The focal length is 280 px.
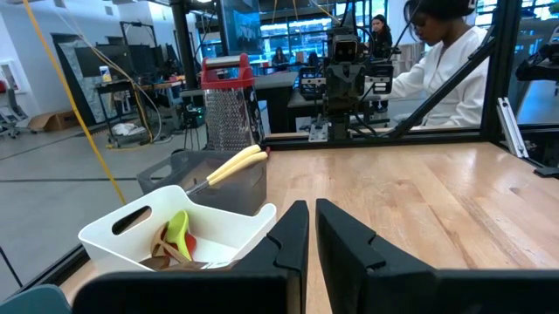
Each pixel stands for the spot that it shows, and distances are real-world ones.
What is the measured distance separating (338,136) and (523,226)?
43.9 cm

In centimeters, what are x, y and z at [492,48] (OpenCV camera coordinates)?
(46.1, -24.5, 61.4)

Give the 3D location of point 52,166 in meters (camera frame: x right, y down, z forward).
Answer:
(-3.068, 0.082, 3.750)

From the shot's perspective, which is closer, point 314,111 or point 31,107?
point 314,111

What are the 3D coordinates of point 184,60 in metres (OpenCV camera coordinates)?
(-0.401, -0.411, 1.164)

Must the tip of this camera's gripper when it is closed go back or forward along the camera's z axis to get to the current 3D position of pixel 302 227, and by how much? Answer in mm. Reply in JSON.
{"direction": "back", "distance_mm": 30}

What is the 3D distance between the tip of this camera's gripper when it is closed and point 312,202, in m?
0.383

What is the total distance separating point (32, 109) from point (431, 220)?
6525mm

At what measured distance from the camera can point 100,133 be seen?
5290 mm

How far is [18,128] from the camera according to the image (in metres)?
4.823

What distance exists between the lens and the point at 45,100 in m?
5.099

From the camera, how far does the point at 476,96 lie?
28.50 inches

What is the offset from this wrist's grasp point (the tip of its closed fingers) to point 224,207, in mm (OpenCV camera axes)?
(-97, 53, 321)

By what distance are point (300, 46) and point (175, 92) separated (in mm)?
2493

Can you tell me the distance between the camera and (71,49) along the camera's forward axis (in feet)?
14.925

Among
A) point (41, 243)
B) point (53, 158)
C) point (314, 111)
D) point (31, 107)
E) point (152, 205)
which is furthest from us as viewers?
point (31, 107)

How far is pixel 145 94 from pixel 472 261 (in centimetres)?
507.9

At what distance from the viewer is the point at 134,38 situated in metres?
4.795

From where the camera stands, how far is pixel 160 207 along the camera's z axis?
0.398 m

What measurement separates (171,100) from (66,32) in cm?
185.5

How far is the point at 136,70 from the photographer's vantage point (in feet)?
15.200

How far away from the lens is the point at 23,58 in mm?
4722

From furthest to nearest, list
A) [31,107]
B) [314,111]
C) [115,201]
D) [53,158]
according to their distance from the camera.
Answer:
[31,107] > [53,158] > [115,201] > [314,111]

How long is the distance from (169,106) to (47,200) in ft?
8.770

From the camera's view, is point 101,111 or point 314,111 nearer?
point 314,111

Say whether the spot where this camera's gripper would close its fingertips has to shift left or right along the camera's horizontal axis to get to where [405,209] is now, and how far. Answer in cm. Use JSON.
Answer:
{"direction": "right", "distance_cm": 18.1}
